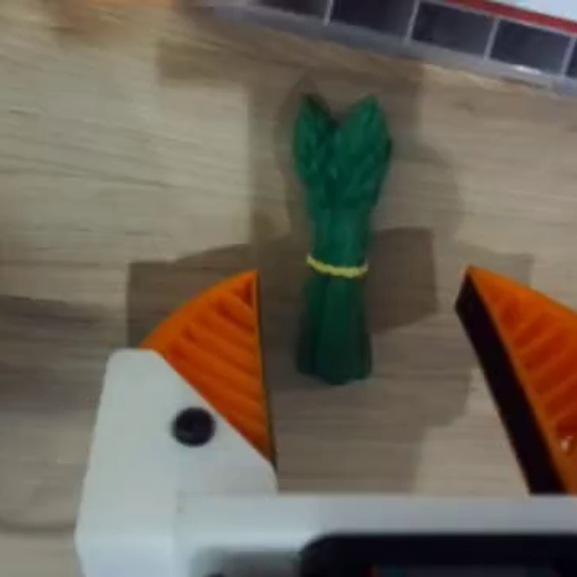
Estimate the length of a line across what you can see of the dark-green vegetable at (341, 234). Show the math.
Actual size ≈ 8.9 cm
Edges: (341, 112), (341, 383)
Apparent size = 383 − 112 = 271 px
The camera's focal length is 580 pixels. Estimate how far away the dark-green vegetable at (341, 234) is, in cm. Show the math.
Distance from the camera = focal length × actual size ÷ apparent size = 580 × 8.9 ÷ 271 = 19.0 cm
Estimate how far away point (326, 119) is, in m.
0.182
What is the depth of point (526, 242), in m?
0.205
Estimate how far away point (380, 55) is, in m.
0.186
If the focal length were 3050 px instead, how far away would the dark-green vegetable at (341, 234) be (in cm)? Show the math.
Distance from the camera = focal length × actual size ÷ apparent size = 3050 × 8.9 ÷ 271 = 100.2 cm
